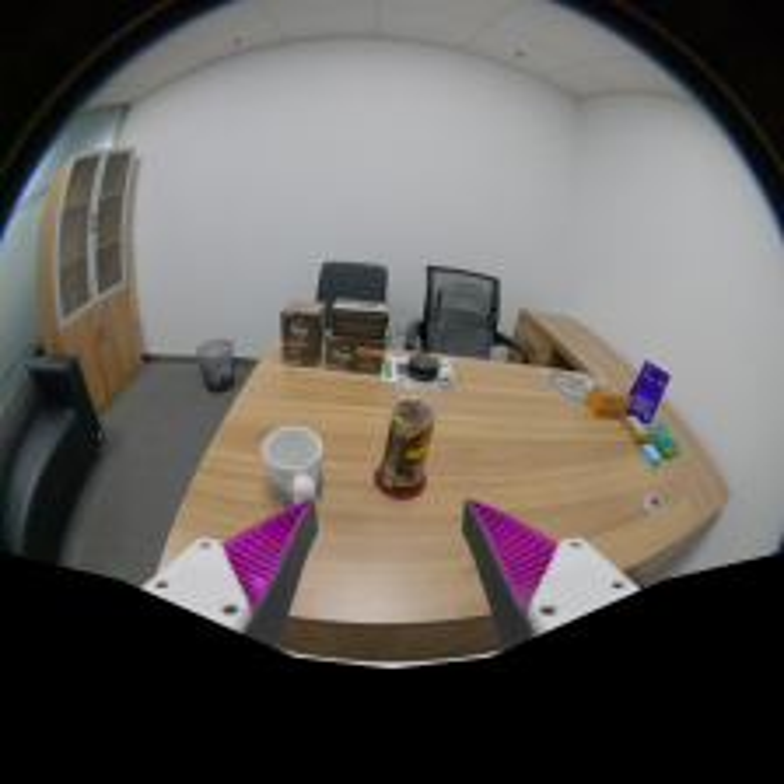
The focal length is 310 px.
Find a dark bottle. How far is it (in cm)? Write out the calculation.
Location: (400, 470)
Opposite edges: (393, 423), (431, 428)
Size in pixels = sqrt((431 - 393)^2 + (428 - 423)^2) = 38 px
Real size: about 5.2 cm
Distance = focal length * real size / size in pixels = 310 * 5.2 / 38 = 42.4 cm
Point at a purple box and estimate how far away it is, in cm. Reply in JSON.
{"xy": [652, 383], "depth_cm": 70.9}
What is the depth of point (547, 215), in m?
1.639
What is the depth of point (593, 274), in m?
1.535
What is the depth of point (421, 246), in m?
1.768
